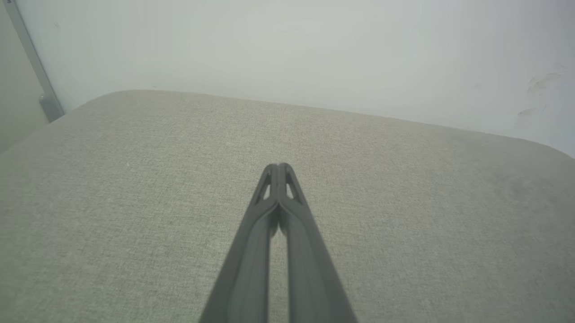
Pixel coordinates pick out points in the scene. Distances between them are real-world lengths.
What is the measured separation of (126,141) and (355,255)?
0.32m

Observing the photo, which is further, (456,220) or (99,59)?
(99,59)

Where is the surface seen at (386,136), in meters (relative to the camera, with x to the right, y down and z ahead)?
(0.180, -0.031, 0.393)

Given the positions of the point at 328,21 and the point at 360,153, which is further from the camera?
the point at 328,21

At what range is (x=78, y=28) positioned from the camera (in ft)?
1.82

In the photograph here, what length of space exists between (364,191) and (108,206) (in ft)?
0.92

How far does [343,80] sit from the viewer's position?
606 mm

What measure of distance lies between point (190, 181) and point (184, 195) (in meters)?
0.02

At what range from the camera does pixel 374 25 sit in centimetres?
52.5

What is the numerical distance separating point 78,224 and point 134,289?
0.09 meters

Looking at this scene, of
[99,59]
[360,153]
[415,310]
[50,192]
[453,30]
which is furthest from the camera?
[99,59]

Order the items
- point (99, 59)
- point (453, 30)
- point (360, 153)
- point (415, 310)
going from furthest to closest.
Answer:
point (99, 59), point (453, 30), point (360, 153), point (415, 310)

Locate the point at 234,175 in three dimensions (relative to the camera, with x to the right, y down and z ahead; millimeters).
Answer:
(-63, 27, 267)

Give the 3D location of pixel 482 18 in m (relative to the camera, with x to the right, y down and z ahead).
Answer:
(0.476, -0.328, 0.504)

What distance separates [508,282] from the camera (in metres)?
0.20

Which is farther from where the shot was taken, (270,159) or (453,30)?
(453,30)

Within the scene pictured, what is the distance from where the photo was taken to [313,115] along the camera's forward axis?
441 millimetres

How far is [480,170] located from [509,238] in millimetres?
134

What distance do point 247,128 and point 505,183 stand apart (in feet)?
1.34

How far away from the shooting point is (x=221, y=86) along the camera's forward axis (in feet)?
2.07

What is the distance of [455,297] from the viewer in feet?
0.62

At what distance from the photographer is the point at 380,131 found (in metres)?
0.41

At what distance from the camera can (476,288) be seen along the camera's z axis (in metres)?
0.20
